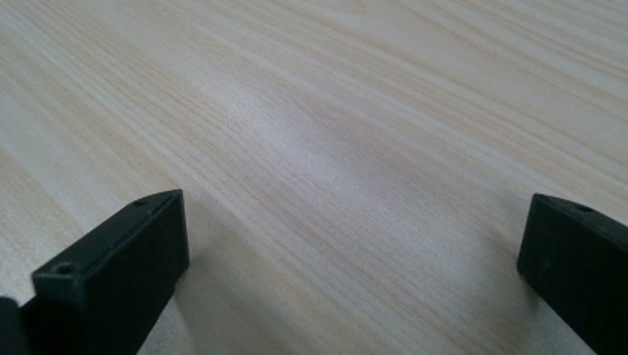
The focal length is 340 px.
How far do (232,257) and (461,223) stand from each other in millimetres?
69

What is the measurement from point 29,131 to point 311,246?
0.352 feet

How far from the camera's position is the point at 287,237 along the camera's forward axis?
0.334 feet

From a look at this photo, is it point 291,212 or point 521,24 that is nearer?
point 291,212

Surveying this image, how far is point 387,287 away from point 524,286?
0.04m

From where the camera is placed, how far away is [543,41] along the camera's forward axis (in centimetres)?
13.7

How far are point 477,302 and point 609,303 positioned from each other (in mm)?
35

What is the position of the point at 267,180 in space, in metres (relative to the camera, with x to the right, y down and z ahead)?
(-0.015, 0.001, 0.110)

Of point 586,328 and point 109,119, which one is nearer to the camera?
point 586,328

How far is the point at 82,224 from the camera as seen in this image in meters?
0.10

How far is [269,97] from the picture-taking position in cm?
12.5

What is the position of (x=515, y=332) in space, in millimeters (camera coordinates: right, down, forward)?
(53, 41, 89)

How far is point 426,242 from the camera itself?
0.10m

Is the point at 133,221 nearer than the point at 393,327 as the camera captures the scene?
Yes

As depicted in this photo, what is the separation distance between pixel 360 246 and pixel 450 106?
0.204 ft

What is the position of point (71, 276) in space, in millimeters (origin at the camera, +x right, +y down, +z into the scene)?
(-34, 14, 48)

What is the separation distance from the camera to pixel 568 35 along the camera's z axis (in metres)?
0.14

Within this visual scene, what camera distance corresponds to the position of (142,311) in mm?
63

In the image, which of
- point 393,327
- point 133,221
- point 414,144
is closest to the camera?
point 133,221

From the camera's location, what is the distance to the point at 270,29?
0.14m

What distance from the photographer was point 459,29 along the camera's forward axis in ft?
0.46

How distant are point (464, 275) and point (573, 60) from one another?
0.10 metres

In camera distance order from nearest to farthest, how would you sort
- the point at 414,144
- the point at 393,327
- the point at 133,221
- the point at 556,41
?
1. the point at 133,221
2. the point at 393,327
3. the point at 414,144
4. the point at 556,41
